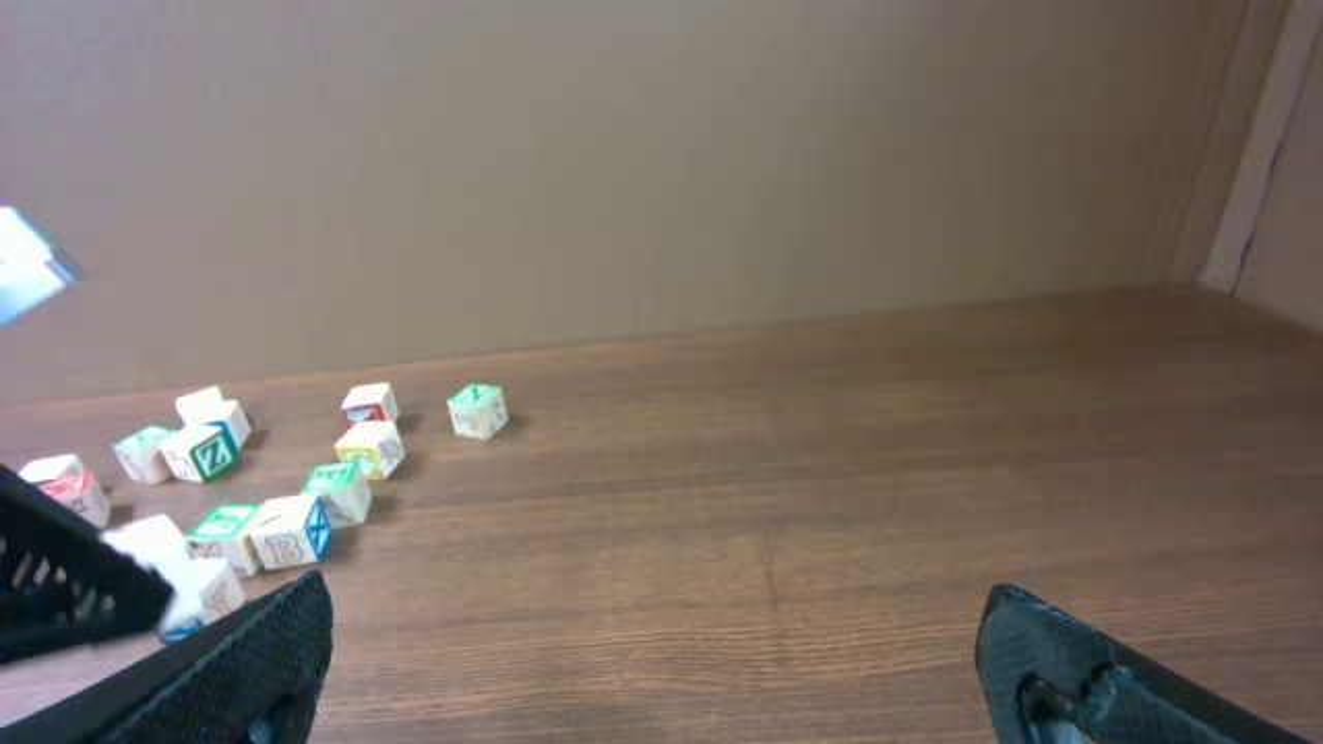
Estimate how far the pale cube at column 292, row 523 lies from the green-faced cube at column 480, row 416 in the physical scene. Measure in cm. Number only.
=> 14.7
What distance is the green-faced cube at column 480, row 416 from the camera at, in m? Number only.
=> 0.487
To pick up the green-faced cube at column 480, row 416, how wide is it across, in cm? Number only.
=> 4.0
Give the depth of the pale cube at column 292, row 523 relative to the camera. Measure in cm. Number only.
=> 37.5
